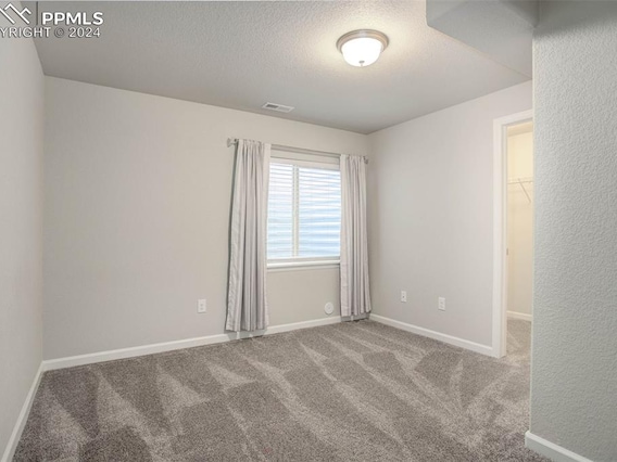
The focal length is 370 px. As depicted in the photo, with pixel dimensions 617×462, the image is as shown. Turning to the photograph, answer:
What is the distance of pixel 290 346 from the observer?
347 cm

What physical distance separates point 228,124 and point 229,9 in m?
1.71

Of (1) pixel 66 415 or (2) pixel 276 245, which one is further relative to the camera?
(2) pixel 276 245

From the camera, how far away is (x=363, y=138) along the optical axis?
15.1 feet

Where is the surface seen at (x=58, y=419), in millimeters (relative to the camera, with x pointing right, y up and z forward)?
(-1445, -1088, 2156)

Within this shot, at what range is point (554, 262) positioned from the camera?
5.76ft

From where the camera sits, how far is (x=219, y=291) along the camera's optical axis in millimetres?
3634

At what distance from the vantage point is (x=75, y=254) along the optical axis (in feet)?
9.89

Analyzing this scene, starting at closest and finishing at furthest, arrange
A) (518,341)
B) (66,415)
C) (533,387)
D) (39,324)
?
1. (533,387)
2. (66,415)
3. (39,324)
4. (518,341)

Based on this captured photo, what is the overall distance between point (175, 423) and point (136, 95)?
2.65 meters

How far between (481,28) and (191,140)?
8.48 ft

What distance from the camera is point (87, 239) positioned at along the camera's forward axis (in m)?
3.06

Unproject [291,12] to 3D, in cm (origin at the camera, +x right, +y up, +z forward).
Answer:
(-9, 121, 205)

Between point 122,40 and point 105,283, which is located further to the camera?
point 105,283

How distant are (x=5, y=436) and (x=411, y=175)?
12.3 ft

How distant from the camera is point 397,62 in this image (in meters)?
2.63

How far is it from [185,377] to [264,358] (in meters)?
0.68

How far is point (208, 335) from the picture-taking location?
3.57 meters

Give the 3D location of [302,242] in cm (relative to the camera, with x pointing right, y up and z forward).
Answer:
(-7, -13, 420)

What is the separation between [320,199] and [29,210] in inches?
107

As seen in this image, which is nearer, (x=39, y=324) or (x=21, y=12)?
(x=21, y=12)

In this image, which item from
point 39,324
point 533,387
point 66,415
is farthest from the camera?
point 39,324

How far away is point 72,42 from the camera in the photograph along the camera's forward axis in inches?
93.7
